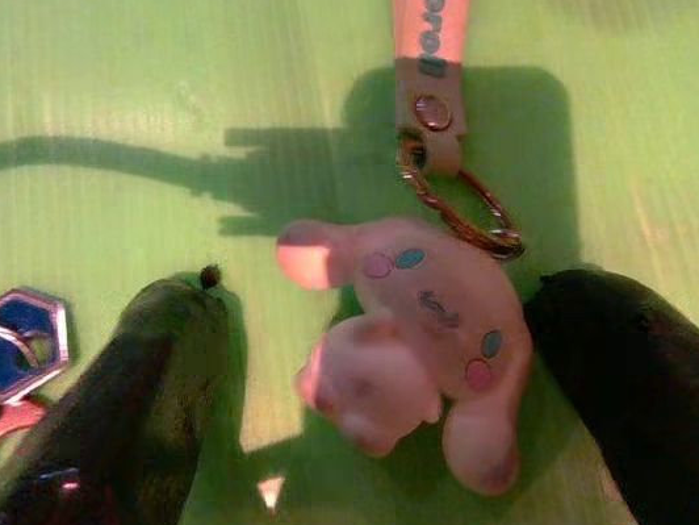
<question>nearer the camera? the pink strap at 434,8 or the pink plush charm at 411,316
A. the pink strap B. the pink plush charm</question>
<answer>B</answer>
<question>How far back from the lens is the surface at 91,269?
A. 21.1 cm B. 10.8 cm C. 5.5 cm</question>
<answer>B</answer>
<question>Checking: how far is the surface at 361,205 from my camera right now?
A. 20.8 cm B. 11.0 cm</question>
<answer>B</answer>
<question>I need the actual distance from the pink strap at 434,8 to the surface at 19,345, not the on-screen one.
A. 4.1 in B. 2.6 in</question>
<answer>A</answer>
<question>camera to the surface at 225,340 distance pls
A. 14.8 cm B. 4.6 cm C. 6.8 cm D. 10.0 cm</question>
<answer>D</answer>
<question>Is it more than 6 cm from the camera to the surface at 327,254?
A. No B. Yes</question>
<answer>B</answer>
